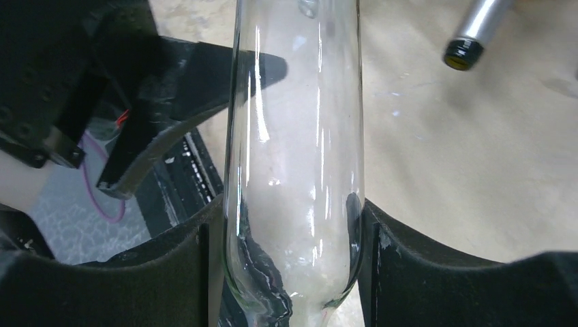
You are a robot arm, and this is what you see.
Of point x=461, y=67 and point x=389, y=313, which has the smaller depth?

Closer: point x=389, y=313

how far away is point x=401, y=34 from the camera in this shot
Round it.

Estimated at 33 cm.

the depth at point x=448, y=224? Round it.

Maybe 31 cm.

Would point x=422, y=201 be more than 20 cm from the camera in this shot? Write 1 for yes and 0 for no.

1

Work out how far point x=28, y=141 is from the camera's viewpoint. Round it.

Depth: 11 cm.

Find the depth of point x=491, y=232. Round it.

30 cm or so.

